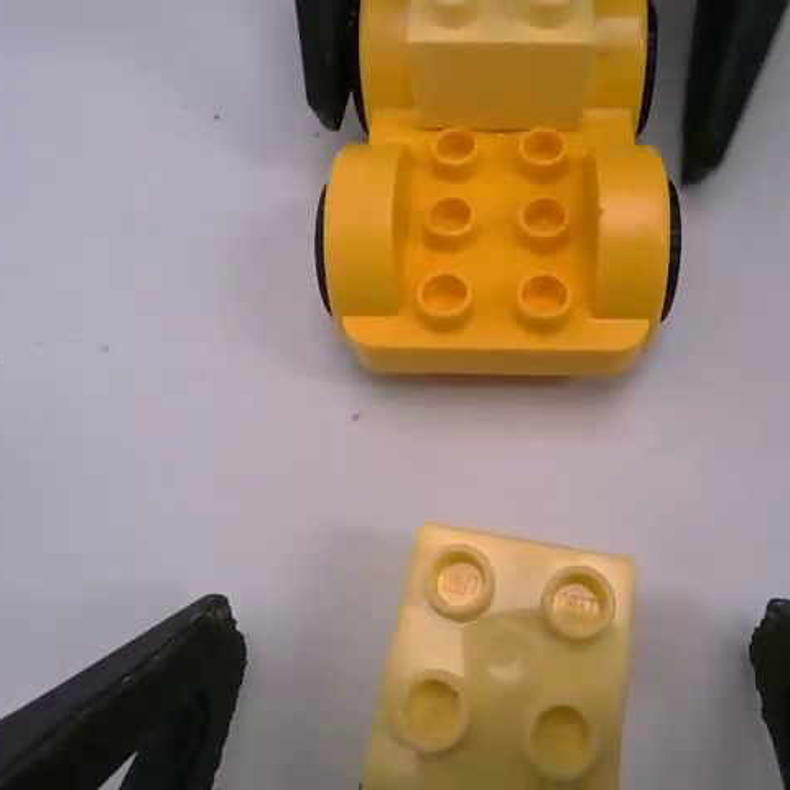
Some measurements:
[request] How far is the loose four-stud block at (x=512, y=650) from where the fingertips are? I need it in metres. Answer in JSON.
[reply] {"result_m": 0.009}
